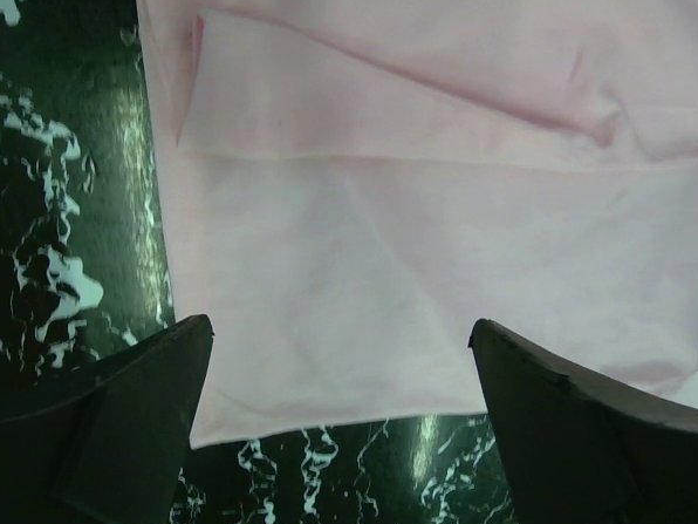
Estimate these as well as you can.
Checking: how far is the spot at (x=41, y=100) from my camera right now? 20.0 centimetres from the camera.
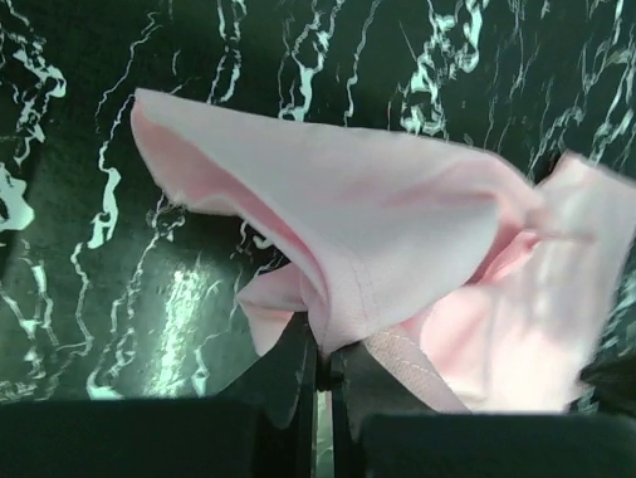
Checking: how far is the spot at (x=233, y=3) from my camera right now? 32.9 centimetres from the camera.
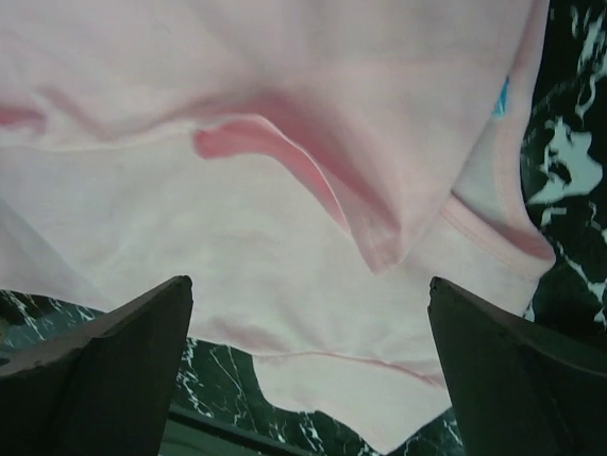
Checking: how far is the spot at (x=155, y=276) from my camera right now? 38.9 centimetres from the camera.
